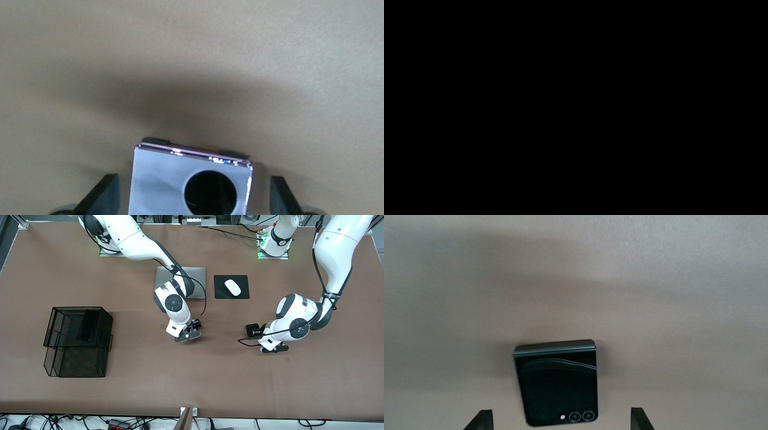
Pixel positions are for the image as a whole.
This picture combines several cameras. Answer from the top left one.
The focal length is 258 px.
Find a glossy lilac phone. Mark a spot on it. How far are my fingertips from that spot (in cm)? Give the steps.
Where the fingertips would meet: at (196, 181), depth ≈ 16.4 cm
Glossy lilac phone: at (191, 197), depth ≈ 15.3 cm
Ahead = object depth - fingertip depth = 15.3 - 16.4 = -1.1 cm
Right of the fingertips ≈ -0.3 cm
Down from the fingertips ≈ 0.6 cm
Total distance = sqrt(ahead^2 + right^2 + down^2) = sqrt((-1.1)^2 + (-0.3)^2 + 0.6^2) = 1.3 cm
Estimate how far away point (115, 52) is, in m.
0.176
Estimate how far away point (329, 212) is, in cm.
16.5
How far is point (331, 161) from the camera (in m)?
0.163
